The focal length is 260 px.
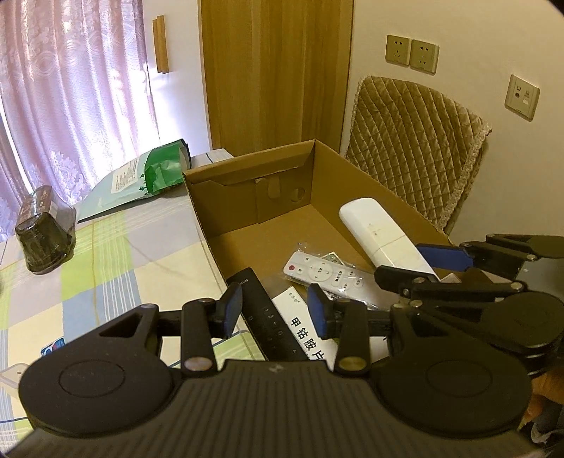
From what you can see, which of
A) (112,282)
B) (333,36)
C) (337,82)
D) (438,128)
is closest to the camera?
(112,282)

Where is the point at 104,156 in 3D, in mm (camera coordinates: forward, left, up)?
(1158, 917, 368)

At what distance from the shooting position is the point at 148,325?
76mm

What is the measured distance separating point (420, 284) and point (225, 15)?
2.084ft

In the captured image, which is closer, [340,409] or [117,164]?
[340,409]

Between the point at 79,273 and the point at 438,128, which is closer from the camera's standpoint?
the point at 79,273

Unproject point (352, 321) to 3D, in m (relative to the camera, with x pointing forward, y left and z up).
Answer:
(0.084, -0.026, -0.033)

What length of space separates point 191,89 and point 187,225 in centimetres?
42.6

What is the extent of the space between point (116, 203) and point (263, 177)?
31.0 centimetres

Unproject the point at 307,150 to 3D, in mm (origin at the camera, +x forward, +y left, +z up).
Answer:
(392, -48, 114)

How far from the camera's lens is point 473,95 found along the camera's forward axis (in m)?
0.46

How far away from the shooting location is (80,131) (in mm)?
1006

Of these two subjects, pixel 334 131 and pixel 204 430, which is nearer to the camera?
pixel 204 430

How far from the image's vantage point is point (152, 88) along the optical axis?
107.5cm

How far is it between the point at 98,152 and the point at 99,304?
3.849 feet

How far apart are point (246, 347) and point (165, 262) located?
18.7cm

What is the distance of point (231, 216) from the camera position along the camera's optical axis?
40.5 centimetres

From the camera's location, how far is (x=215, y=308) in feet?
0.36

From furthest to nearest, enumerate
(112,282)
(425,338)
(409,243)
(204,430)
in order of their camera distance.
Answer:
1. (112,282)
2. (409,243)
3. (425,338)
4. (204,430)

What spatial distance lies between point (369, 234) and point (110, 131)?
1.39 m

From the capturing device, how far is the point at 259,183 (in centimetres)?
38.9

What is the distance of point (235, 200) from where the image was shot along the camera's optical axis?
0.39 m

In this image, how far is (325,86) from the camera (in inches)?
29.22
